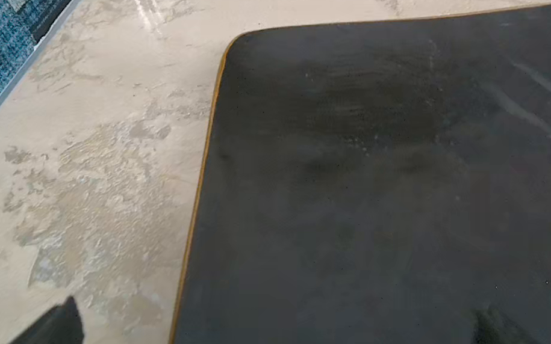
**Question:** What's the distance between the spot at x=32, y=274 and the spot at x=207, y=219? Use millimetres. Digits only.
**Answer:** 106

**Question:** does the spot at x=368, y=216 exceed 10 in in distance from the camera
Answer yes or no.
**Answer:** no

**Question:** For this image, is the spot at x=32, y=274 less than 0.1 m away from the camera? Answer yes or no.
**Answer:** no

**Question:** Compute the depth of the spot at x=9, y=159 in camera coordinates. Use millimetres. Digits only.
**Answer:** 240

